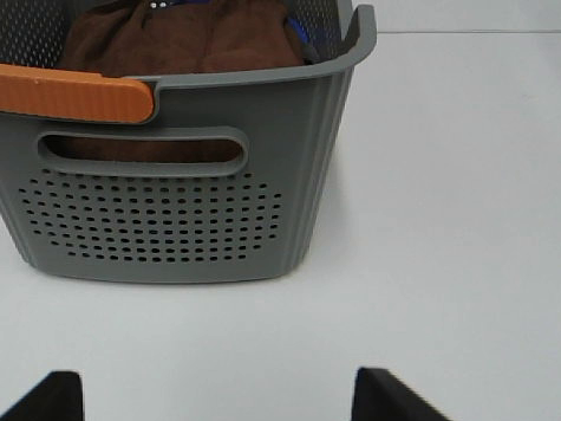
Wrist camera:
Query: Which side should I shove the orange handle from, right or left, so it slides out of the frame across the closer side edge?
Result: right
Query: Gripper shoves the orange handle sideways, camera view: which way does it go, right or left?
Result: left
